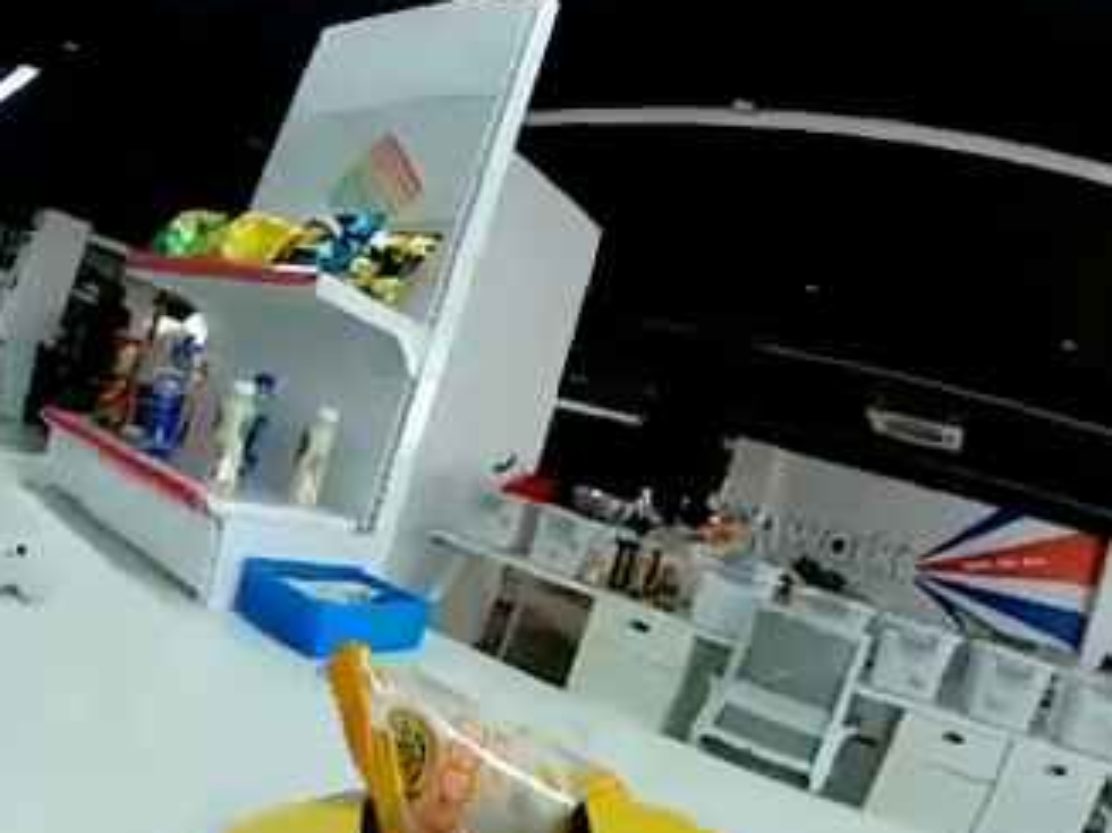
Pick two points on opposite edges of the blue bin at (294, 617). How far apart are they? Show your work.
Real span: about 31.3 cm
Edges: (235, 602), (428, 621)
Span in pixels = sqrt((428 - 235)^2 + (621 - 602)^2) = 194 px
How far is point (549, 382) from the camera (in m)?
3.828
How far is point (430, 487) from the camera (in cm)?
316.5
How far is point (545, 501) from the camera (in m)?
2.951
